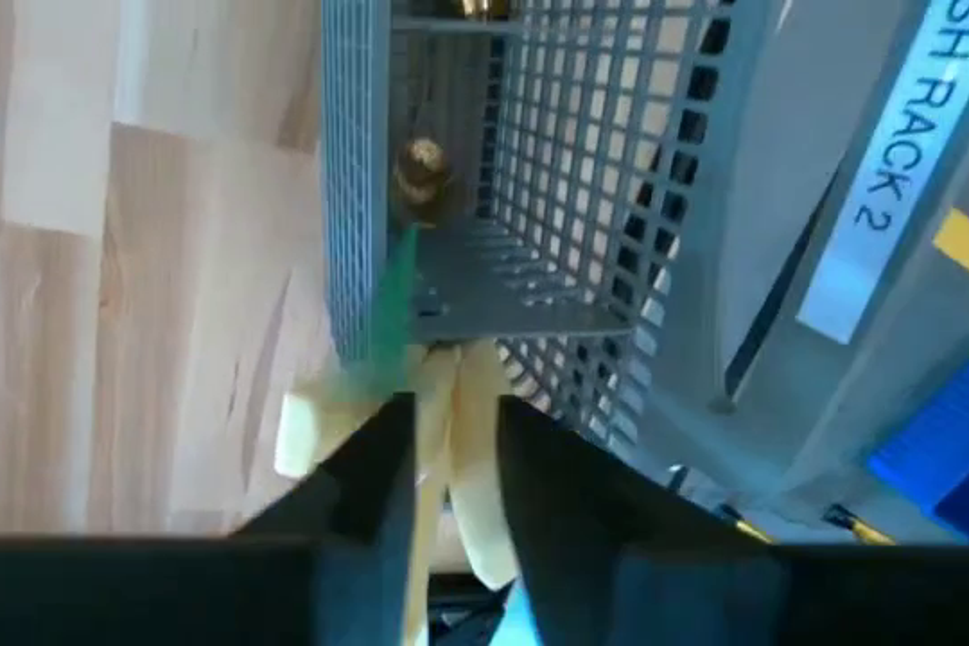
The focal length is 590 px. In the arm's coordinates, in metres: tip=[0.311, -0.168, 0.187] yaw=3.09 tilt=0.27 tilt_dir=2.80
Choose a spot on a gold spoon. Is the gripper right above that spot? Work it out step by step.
Gold spoon: pixel (420, 171)
Where the gripper would land: (327, 195)
Gap right in the picture ≈ 0.047 m
Gap up in the picture ≈ 0.008 m
Picture right, in the arm's axes = (cos(yaw), sin(yaw)) = (cos(3.09), sin(3.09)) = (-0.999, 0.052)
Picture up, in the arm's axes = (-sin(yaw), cos(yaw)) = (-0.052, -0.999)
Move = gap right · picture right + gap up · picture up = 0.047 · (-0.999, 0.052) + 0.008 · (-0.052, -0.999) = (-0.047, -0.006) m
New position = tip + move = (0.311, -0.168) + (-0.047, -0.006) = (0.264, -0.174) m
Distance to move = √((-0.047)² + (-0.006)²) = 0.047 m
Lined up (within 0.02 m)? 0.047 ≥ 0.02, so no
